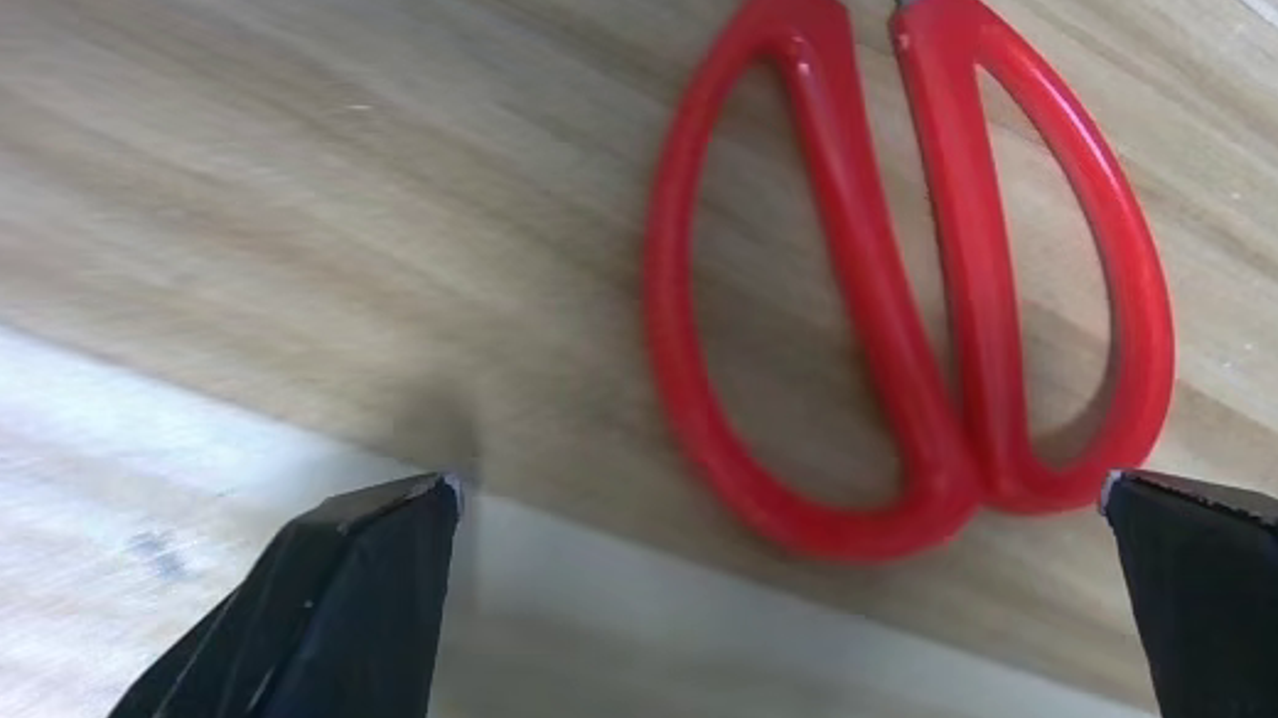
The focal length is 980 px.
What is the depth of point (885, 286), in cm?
14.0
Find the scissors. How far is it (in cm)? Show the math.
Location: (967, 453)
Edges: (705, 56), (1066, 508)
Apparent size = √((1066 - 705)² + (508 - 56)²) = 578 px
Real size ≈ 8.8 cm
Distance = focal length · real size / apparent size = 980 · 8.8 / 578 = 14.9 cm
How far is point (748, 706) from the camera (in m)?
0.134
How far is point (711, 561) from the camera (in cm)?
13.3
